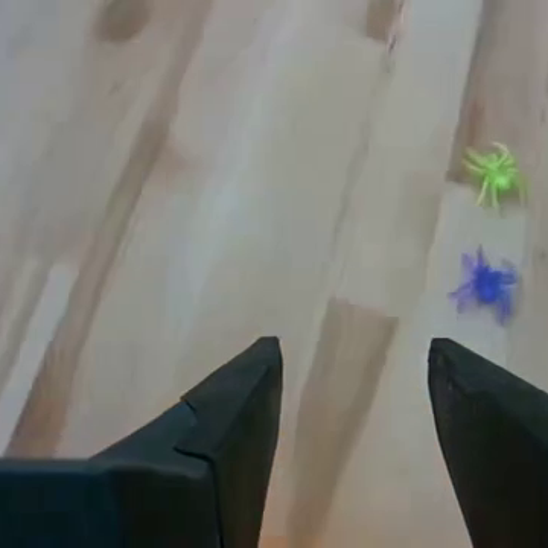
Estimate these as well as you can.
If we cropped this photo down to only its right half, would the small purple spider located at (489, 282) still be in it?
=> Yes
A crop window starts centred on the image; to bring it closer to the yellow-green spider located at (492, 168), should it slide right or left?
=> Right
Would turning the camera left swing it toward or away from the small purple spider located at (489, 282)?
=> Away from
